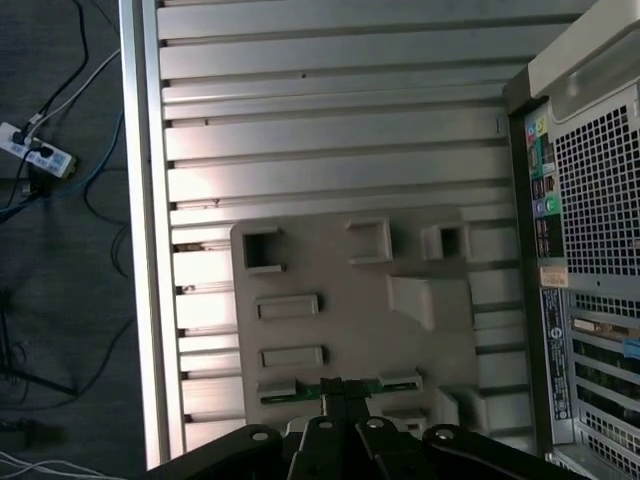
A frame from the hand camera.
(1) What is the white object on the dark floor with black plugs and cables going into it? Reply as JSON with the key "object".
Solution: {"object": "power strip"}
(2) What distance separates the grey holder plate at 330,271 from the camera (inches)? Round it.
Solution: 14
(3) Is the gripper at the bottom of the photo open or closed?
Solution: Closed or nearly closed
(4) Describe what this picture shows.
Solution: A black gripper reaches over a grey plate with moulded holders on a ribbed metal table, with a desktop computer on the right and cables on the dark floor to the left.
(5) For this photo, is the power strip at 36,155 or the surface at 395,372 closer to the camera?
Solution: surface at 395,372
